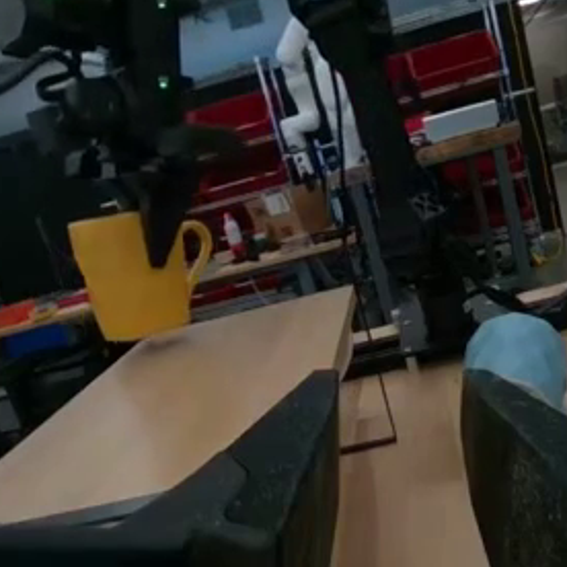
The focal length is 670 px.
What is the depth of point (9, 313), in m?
3.098
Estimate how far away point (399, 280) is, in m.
0.773
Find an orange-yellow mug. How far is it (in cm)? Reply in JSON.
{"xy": [138, 294], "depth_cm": 51.9}
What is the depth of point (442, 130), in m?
2.664
